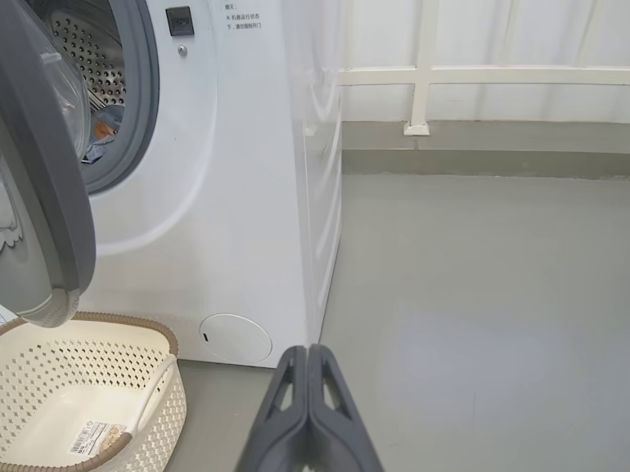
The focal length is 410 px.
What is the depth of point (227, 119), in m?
0.364
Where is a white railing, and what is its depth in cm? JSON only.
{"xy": [556, 77], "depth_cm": 100.3}
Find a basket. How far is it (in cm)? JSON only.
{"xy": [16, 470], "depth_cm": 37.2}
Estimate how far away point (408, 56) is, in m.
1.044
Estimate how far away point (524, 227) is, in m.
0.883
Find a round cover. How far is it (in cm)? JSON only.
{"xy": [236, 337], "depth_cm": 55.8}
